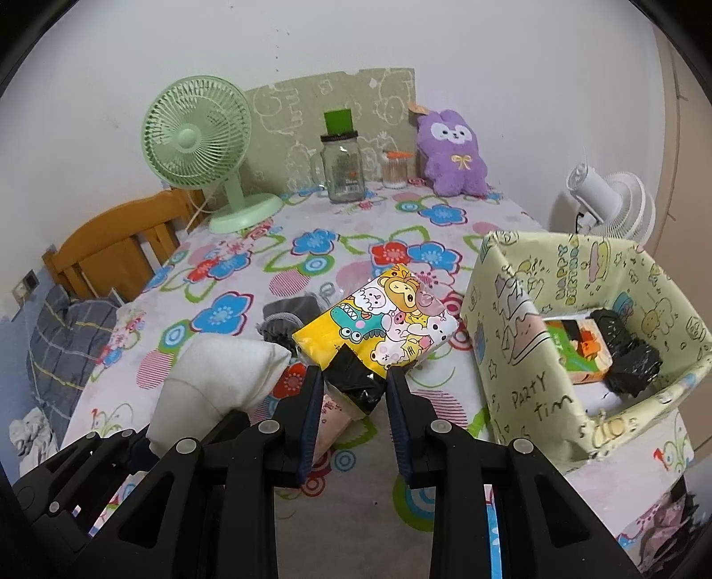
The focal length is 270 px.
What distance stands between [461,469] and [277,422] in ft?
0.185

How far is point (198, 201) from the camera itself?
58.9cm

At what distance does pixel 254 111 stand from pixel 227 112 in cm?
21.8

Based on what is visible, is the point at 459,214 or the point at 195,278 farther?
the point at 459,214

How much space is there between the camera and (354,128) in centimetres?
53.0

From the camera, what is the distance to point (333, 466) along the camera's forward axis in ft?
0.540

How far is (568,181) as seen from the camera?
503 millimetres

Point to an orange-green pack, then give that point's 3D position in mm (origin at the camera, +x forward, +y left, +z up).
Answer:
(574, 352), at (165, -177, -37)

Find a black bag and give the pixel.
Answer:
[632, 356]

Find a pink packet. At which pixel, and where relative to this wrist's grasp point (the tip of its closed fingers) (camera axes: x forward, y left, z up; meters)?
(332, 423), offset (0.050, 0.016, -0.046)

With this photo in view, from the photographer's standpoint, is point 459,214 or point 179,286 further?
point 459,214

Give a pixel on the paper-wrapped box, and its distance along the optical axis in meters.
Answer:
(525, 339), 0.116 meters

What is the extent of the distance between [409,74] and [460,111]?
5.87 inches

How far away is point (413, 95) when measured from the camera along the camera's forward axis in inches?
18.68

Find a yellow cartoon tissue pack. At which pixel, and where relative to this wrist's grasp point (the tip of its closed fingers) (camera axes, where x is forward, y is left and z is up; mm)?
(383, 316), offset (4, -13, 31)

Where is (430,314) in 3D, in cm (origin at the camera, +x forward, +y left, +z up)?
(13.8, -3.9, -0.5)

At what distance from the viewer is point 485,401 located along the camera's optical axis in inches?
7.27

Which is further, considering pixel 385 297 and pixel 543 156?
pixel 543 156

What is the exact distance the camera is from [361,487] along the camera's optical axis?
15.1 centimetres

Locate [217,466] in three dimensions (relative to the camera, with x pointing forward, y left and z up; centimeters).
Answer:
(6.2, 3.9, -4.6)

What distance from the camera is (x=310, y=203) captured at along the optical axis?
53.9 cm

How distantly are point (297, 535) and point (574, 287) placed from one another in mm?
294
